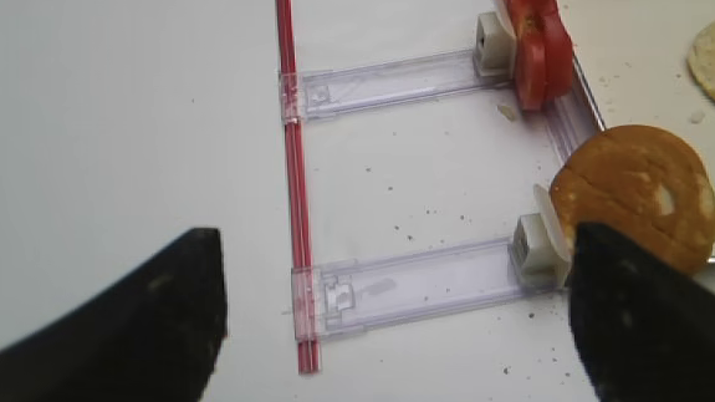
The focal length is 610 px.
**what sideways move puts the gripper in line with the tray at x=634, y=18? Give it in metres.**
0.168 metres to the right

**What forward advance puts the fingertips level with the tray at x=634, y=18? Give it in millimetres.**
317 millimetres

